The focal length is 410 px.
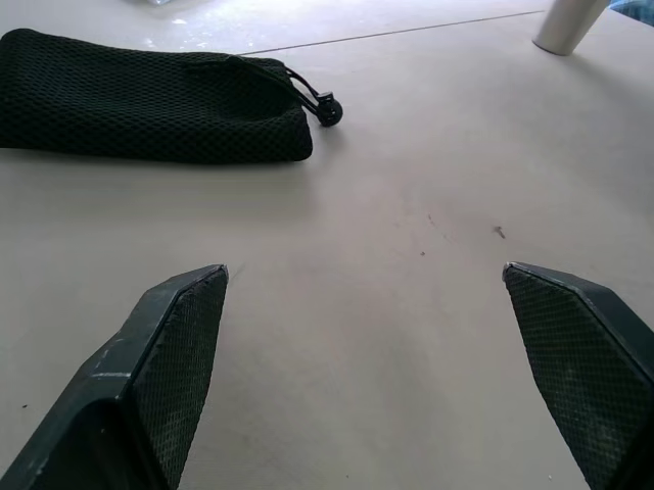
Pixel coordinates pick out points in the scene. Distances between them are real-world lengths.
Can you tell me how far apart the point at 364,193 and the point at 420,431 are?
0.115 metres

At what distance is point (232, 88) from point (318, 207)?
0.288ft

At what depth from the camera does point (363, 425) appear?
127mm

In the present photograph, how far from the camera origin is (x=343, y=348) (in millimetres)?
144

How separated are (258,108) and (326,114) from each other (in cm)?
3.8

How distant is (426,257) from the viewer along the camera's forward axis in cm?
18.3

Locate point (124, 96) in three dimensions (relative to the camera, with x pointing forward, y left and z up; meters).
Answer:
(0.198, 0.100, 0.074)

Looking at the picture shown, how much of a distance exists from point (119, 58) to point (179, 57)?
31 millimetres

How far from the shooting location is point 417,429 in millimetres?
128

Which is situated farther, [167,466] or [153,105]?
[153,105]

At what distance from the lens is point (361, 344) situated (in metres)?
0.147

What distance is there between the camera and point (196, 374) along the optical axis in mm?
78

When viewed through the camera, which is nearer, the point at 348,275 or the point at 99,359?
the point at 99,359

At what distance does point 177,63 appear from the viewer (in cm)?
22.1

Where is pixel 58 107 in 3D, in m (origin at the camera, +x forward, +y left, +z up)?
(0.177, 0.119, 0.061)

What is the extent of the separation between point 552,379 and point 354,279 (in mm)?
95

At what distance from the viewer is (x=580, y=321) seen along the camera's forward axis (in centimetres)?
7.0

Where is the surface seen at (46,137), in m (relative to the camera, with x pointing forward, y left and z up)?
(0.175, 0.123, 0.047)

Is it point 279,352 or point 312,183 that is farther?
point 312,183

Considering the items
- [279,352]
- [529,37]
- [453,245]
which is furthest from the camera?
[529,37]

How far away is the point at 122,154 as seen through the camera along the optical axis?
0.600ft

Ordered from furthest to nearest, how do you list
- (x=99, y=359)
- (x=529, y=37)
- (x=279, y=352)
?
(x=529, y=37)
(x=279, y=352)
(x=99, y=359)
